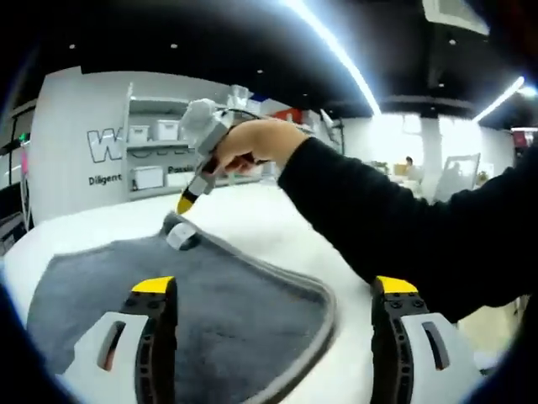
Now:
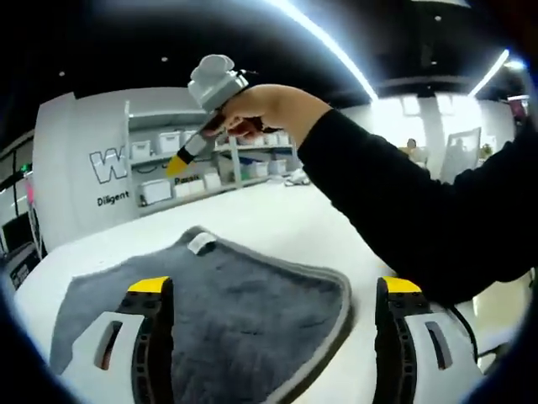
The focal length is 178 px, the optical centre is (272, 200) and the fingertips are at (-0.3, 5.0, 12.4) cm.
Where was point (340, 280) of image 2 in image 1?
[325, 291]
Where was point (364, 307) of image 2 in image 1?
[346, 322]
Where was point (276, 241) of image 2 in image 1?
[261, 242]
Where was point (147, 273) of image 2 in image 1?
[130, 261]
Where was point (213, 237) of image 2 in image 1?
[194, 230]
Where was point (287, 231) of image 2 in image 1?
[275, 234]
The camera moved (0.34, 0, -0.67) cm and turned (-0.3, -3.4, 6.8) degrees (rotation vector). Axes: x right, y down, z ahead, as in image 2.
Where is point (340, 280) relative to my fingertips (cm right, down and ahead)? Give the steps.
Same point in image 1: (325, 291)
Lens distortion: too large to triangulate
Depth by eye ≈ 15.7 cm
Right of the camera ≈ 6.8 cm
Down from the camera ≈ 8.1 cm
Offset = (right, down, depth) - fingertips = (6.8, 8.1, 15.7) - (-0.3, 5.0, 12.4) = (7.1, 3.1, 3.3) cm
Between the fingers? no
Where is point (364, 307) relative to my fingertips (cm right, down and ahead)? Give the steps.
Same point in image 1: (346, 322)
Lens distortion: too large to triangulate
Depth by eye ≈ 13.2 cm
Right of the camera ≈ 8.9 cm
Down from the camera ≈ 10.4 cm
Offset = (right, down, depth) - fingertips = (8.9, 10.4, 13.2) - (-0.3, 5.0, 12.4) = (9.2, 5.4, 0.8) cm
Between the fingers? no
